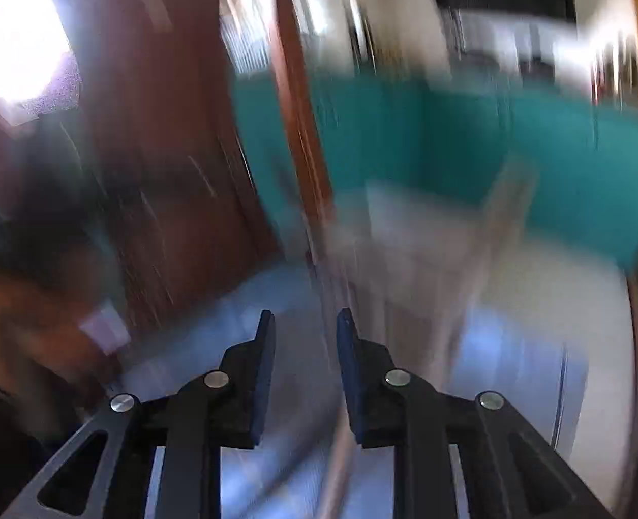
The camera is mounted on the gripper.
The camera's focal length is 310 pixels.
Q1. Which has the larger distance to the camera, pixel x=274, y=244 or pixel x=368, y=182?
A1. pixel x=368, y=182

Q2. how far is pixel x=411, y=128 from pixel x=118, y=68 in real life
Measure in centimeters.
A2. 139.5 cm

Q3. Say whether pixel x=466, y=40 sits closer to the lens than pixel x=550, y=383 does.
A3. no

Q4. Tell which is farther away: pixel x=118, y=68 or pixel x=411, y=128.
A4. pixel x=411, y=128

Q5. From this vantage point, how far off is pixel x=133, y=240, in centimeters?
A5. 26.1 cm

